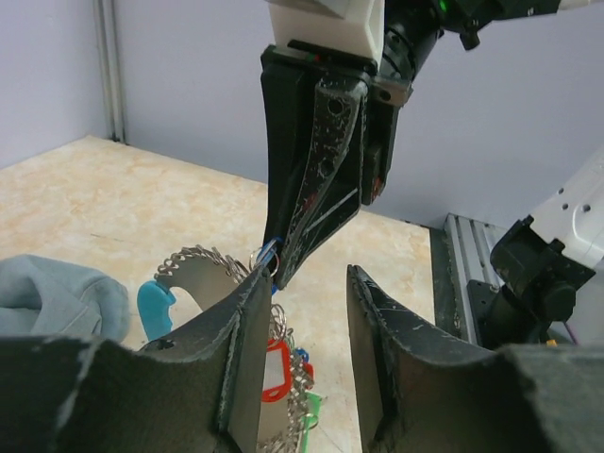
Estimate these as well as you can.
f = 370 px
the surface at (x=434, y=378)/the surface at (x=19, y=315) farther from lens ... surface at (x=19, y=315)
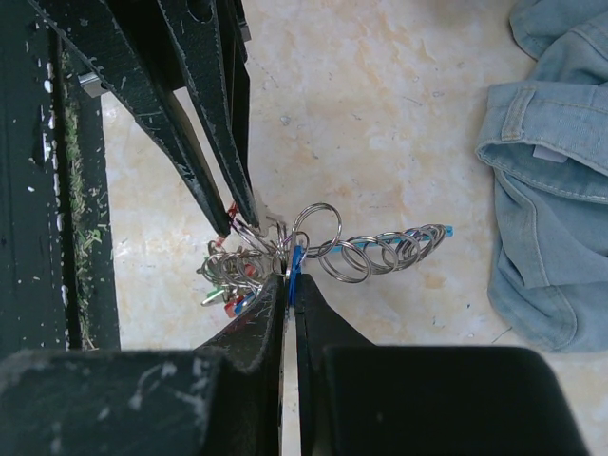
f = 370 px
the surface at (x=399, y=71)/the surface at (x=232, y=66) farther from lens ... surface at (x=399, y=71)
